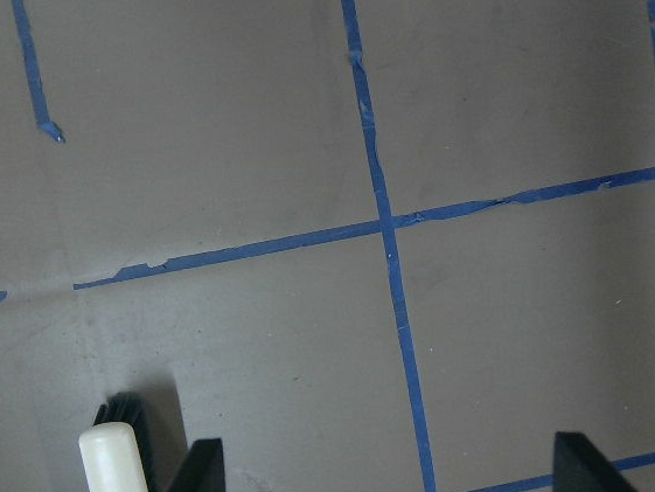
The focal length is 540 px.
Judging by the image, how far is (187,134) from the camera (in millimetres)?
423

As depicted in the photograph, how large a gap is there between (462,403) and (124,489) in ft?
0.884

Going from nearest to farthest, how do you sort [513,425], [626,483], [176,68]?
[626,483]
[176,68]
[513,425]

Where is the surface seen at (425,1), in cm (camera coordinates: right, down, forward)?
(7.5, -18.7, 41.7)

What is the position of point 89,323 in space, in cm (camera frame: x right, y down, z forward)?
(-18.8, 6.1, 43.4)

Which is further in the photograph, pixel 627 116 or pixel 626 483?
pixel 627 116

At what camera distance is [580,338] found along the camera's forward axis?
44.3 cm

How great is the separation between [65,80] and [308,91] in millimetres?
183

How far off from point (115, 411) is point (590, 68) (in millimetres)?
467

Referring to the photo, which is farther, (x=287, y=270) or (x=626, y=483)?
(x=287, y=270)

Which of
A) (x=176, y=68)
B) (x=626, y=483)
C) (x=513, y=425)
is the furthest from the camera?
(x=513, y=425)

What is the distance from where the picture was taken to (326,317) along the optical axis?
438mm

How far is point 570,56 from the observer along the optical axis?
422mm

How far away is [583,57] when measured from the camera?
422mm

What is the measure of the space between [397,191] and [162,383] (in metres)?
0.243

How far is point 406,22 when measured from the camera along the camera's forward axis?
1.371ft

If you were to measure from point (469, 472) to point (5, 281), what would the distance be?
1.332 ft

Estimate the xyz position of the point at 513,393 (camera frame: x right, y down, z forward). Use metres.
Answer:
(0.155, 0.123, 0.446)

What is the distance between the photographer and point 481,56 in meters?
0.421

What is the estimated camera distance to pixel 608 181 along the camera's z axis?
432mm

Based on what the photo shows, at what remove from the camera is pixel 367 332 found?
43.9 centimetres

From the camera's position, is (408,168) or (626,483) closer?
(626,483)

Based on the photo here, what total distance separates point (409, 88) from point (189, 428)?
12.74 inches
